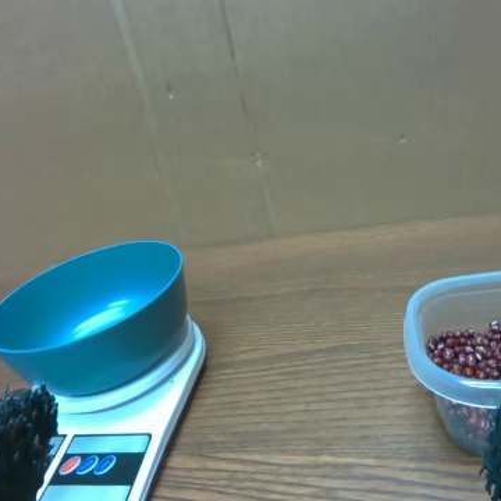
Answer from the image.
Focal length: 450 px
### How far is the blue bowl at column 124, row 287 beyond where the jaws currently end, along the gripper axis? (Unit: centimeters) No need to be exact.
Around 33cm forward.

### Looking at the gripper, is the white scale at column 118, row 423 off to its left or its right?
Hmm, left.

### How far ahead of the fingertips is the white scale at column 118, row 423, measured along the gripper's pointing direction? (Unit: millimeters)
Approx. 183mm.

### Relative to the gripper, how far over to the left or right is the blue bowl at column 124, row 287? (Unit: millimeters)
Maybe 157mm left.

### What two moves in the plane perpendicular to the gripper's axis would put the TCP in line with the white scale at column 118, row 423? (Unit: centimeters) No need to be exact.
Move 12cm left and 19cm down.

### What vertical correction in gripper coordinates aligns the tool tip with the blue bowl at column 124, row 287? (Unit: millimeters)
You'd move 154mm down.

